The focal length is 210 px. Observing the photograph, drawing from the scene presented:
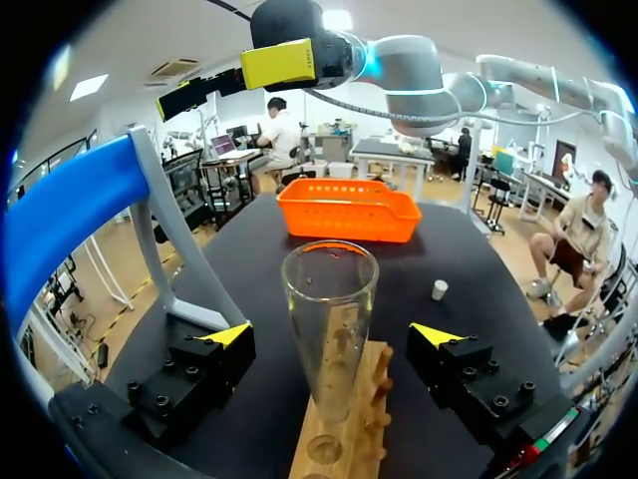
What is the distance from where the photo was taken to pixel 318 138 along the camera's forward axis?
3.634 meters

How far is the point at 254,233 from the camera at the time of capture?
473 millimetres

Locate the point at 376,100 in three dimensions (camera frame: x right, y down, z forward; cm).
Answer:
(108.8, -344.5, 391.7)

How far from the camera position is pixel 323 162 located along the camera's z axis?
11.451ft

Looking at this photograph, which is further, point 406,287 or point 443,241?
point 443,241

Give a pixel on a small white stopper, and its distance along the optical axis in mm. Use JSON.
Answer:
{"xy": [439, 289], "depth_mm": 284}

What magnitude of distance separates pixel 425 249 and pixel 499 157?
244.5 centimetres

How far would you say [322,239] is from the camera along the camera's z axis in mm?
444

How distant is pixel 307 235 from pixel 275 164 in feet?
7.015

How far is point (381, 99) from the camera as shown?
388.8cm

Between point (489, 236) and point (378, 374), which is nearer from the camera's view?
point (378, 374)

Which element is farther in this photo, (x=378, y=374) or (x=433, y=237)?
(x=433, y=237)

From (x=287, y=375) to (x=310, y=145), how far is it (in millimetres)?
4221

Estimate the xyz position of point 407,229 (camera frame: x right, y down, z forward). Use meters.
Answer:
(0.156, -0.041, 0.403)

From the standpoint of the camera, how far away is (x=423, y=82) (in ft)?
0.696

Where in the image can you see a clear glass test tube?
(328, 300)

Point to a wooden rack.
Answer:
(339, 432)

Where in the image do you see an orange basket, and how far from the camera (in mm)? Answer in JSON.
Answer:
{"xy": [348, 210], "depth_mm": 391}

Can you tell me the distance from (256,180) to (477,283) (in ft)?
8.220

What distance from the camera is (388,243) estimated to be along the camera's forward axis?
429 millimetres

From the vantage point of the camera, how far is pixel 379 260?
384 millimetres
